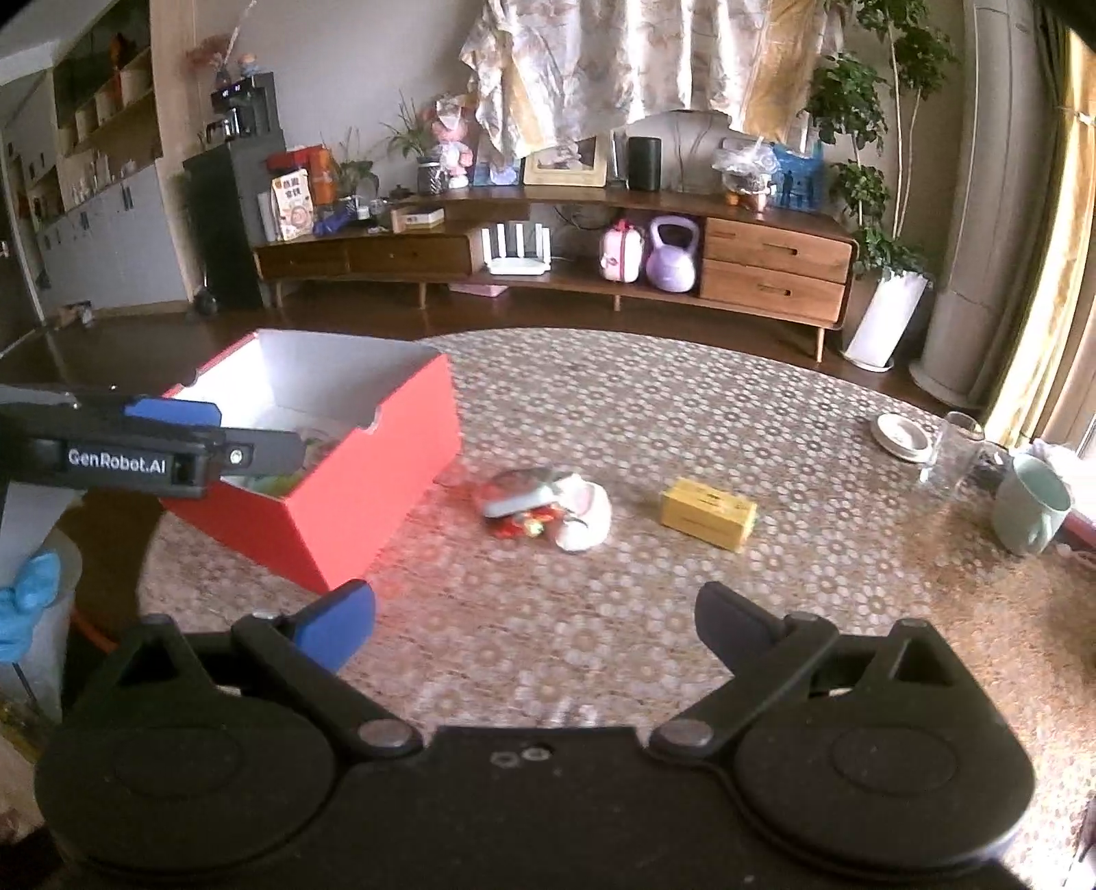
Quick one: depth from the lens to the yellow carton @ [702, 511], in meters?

roughly 0.377 m

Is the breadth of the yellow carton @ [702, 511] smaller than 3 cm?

nope

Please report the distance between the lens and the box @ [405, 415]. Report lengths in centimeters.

roughly 39.6 cm

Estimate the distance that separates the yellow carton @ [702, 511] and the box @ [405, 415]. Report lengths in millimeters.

roughly 244 mm

